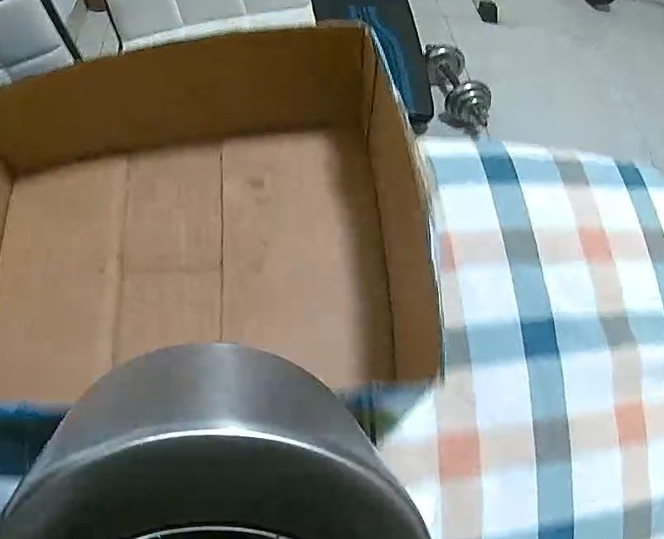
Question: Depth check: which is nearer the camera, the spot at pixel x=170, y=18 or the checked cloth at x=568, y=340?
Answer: The checked cloth at x=568, y=340

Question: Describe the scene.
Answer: An open, empty cardboard box sits beside a white cloth with blue, orange and grey checks. A rounded, shiny grey metal object fills the lower foreground. Behind them is a pale tiled floor with a metal dumbbell and some white padded furniture.

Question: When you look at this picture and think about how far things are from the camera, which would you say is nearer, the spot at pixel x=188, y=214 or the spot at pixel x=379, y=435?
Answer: The spot at pixel x=379, y=435

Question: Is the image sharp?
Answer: No, a bit soft and grainy

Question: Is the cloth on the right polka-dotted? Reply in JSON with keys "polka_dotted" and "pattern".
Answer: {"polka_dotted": false, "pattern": "checked"}

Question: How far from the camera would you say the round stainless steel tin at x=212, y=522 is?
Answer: 61 millimeters

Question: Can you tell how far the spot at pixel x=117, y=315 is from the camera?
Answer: 346 millimeters

